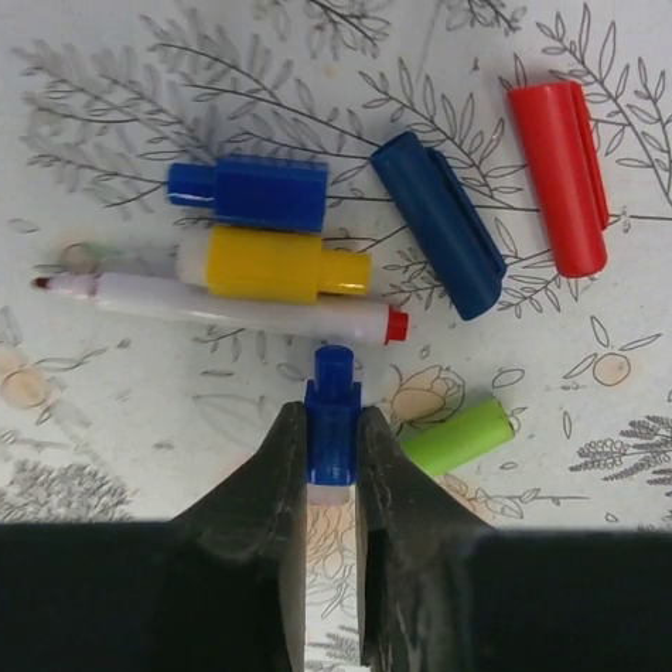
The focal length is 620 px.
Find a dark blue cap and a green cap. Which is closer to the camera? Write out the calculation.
Dark blue cap: pixel (437, 224), depth: about 12.8 cm
Green cap: pixel (459, 436), depth: about 15.2 cm
Comparison: 12.8 < 15.2
Closer to the camera: dark blue cap
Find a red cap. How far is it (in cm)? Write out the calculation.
Location: (559, 176)
Edge pixels: (541, 82), (596, 273)
Span in the image = sqrt((596 - 541)^2 + (273 - 82)^2) = 199 px
Actual span: about 4.1 cm
Depth = focal length * actual span / span in the image = 620 * 4.1 / 199 = 12.8 cm
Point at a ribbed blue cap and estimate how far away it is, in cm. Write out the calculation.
Location: (249, 193)
Edge pixels: (165, 183), (326, 198)
Span in the image = sqrt((326 - 165)^2 + (198 - 183)^2) = 162 px
Actual span: about 3.4 cm
Depth = focal length * actual span / span in the image = 620 * 3.4 / 162 = 13.0 cm
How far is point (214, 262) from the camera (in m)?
0.13
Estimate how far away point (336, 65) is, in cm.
12.4
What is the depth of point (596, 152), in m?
0.13
